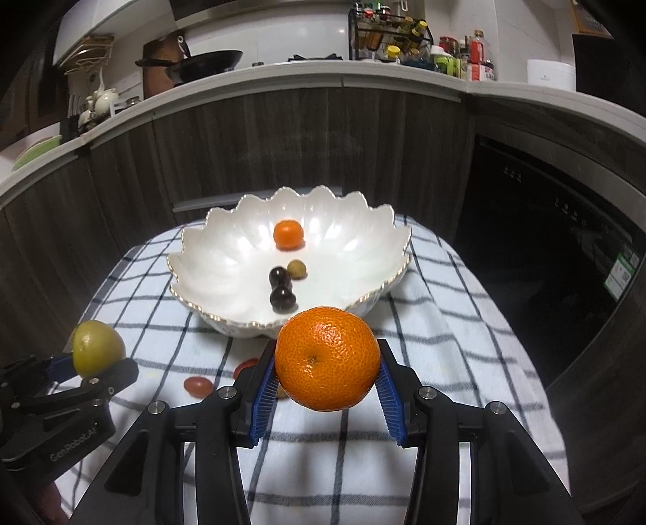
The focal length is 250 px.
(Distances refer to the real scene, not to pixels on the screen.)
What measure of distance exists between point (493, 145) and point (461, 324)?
563mm

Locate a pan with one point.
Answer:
(210,64)

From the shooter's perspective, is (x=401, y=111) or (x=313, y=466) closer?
(x=313, y=466)

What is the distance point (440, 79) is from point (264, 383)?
780 mm

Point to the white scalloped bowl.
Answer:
[226,319]

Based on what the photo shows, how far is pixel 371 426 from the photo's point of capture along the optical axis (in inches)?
6.68

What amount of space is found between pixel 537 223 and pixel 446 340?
1.394 feet

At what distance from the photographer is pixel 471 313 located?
24.5 cm

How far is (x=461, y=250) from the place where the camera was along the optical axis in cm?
75.4

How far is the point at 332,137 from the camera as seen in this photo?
619 mm

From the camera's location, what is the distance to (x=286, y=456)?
0.498ft

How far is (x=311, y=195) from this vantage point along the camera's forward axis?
0.38m

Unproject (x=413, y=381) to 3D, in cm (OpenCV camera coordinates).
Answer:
(3.1, 3.7, 8.0)

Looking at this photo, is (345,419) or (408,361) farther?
(408,361)

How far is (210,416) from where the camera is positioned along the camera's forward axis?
0.195 feet

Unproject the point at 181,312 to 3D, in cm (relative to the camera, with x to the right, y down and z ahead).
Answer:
(-18.1, 4.2, 27.1)

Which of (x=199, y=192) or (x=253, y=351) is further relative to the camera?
(x=199, y=192)

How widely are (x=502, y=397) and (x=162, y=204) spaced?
3.232 ft

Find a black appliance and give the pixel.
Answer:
[565, 242]

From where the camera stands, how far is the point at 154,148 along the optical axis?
0.58m
